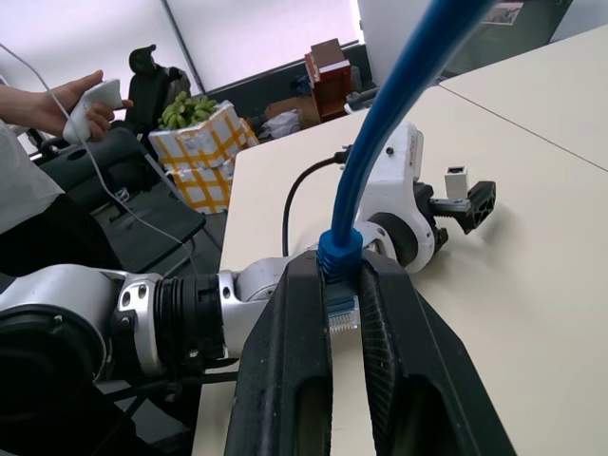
Operator: Camera distance of point (220, 421), in cm?
Robot: Approx. 26.0 centimeters.
Operator: Quick one: depth of point (526, 218), in cm?
Robot: Approx. 31.9 centimeters.
Operator: Give the depth of point (466, 275) relative to the camera. I need it in cm.
Robot: Approx. 29.0 centimeters.
Operator: Tell me how far into the scene point (236, 256) sits, measured from the camera. I need it in cm.
Robot: Approx. 42.2 centimeters.
